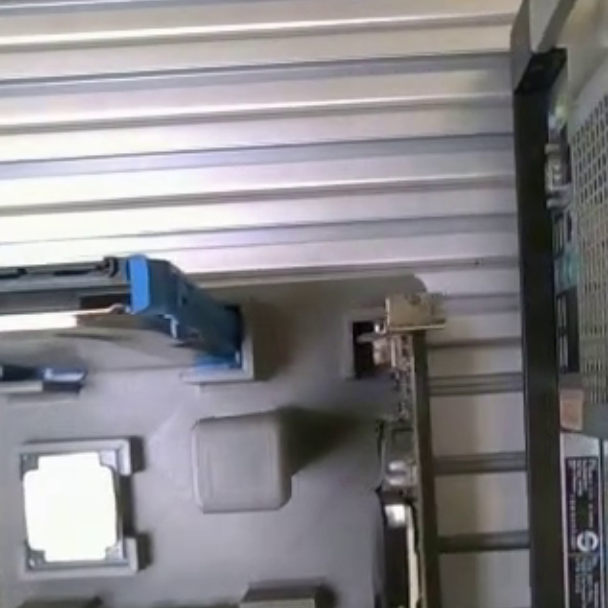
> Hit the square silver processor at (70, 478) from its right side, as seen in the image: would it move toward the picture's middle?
No.
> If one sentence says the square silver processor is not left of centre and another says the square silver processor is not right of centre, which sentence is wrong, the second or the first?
The first.
